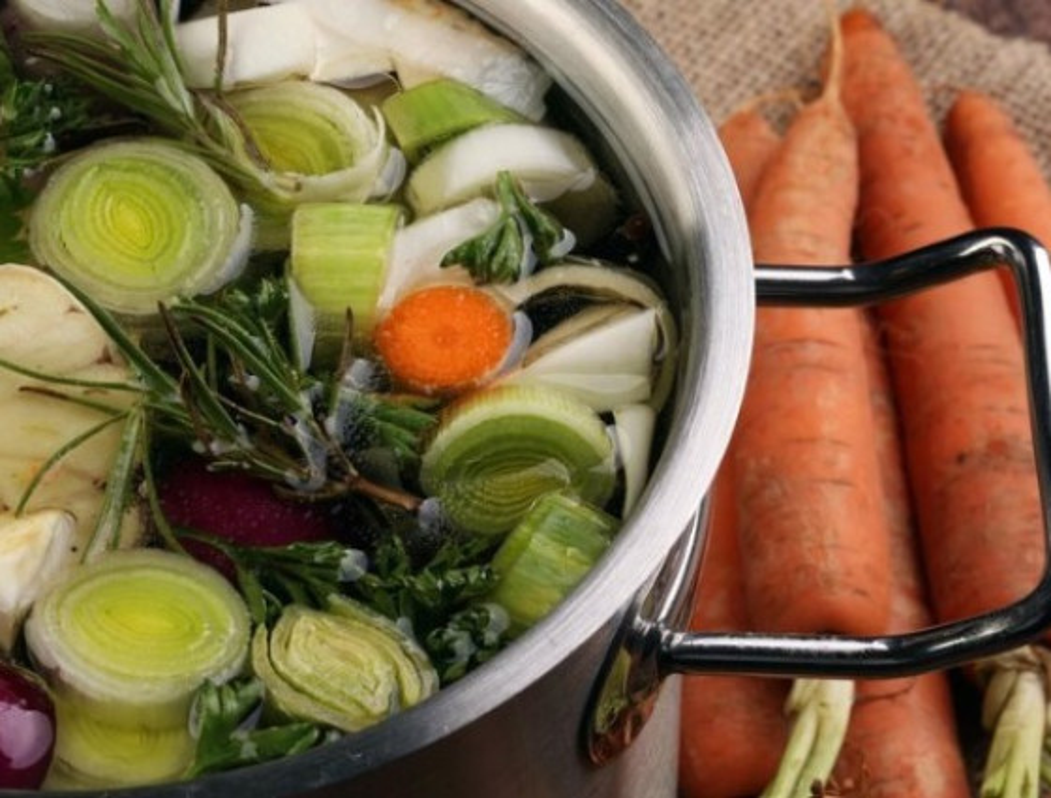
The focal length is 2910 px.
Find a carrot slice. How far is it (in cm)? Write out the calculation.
Pixel: (445, 338)
Opposite edges: (378, 350), (513, 325)
Size in the image = √((513 - 378)² + (350 - 325)²) = 137 px
Physical size ≈ 2.5 cm
Distance = focal length × physical size / size in the image = 2910 × 2.5 / 137 = 53.1 cm
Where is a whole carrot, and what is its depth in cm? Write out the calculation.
Pixel: (948, 370)
Opposite edges: (869, 15), (1033, 787)
Size in the image = √((1033 - 869)² + (787 - 15)²) = 789 px
Physical size ≈ 19.7 cm
Distance = focal length × physical size / size in the image = 2910 × 19.7 / 789 = 72.7 cm
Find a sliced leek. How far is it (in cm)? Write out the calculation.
Pixel: (137, 635)
Opposite edges: (30, 648), (248, 622)
Size in the image = √((248 - 30)² + (648 - 622)²) = 220 px
Physical size ≈ 3.7 cm
Distance = focal length × physical size / size in the image = 2910 × 3.7 / 220 = 48.9 cm
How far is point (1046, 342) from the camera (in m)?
0.53
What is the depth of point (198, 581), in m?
0.50
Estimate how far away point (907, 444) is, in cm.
73.8
